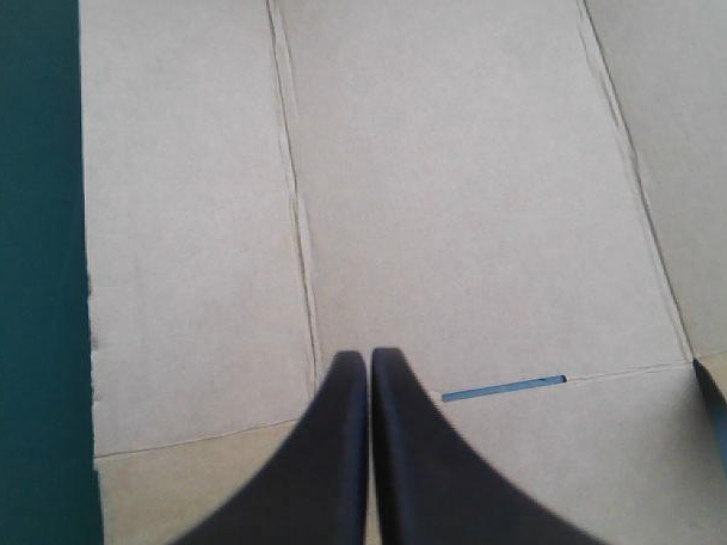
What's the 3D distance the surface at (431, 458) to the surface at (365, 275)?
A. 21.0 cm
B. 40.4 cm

A.

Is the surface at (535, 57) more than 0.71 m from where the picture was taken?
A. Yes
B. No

B.

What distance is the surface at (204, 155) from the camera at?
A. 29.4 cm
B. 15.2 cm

A.

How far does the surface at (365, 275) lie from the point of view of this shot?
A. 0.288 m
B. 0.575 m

A.

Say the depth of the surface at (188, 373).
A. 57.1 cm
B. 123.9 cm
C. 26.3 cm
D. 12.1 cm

C.

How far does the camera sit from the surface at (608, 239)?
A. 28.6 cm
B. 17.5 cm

A.

